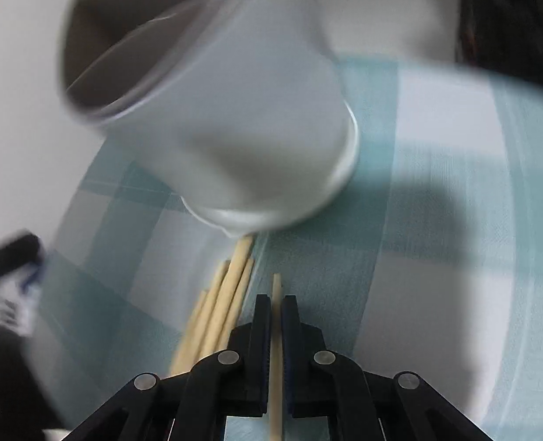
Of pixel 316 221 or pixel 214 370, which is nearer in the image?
pixel 214 370

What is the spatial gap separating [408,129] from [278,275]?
111 millimetres

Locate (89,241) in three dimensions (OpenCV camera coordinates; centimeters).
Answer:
(-15.5, 1.6, 19.3)

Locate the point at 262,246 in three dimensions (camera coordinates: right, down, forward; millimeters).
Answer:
(-5, 13, 139)

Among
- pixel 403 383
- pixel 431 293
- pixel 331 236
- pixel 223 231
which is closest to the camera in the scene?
pixel 403 383

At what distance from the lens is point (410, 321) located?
3.92 inches

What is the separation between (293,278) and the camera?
0.126 metres

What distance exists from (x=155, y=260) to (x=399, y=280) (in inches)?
5.49

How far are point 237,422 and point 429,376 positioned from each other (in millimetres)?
91

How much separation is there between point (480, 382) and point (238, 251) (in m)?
0.135

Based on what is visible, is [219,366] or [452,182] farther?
[452,182]

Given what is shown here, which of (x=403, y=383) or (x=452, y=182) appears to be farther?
(x=452, y=182)

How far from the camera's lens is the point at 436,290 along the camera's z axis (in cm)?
10.0

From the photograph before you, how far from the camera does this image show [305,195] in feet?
0.442

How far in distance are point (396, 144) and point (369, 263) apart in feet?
0.230

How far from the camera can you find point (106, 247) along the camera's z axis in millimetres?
181

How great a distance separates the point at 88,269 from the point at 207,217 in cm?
12.2

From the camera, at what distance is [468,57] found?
0.589 meters

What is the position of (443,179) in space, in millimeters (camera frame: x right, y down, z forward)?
(89, -22, 119)

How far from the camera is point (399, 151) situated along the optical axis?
134 millimetres

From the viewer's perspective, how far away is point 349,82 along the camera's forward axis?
0.553ft

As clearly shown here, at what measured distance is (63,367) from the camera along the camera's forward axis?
0.153 m

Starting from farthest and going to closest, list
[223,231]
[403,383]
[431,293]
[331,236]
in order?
[223,231], [331,236], [431,293], [403,383]
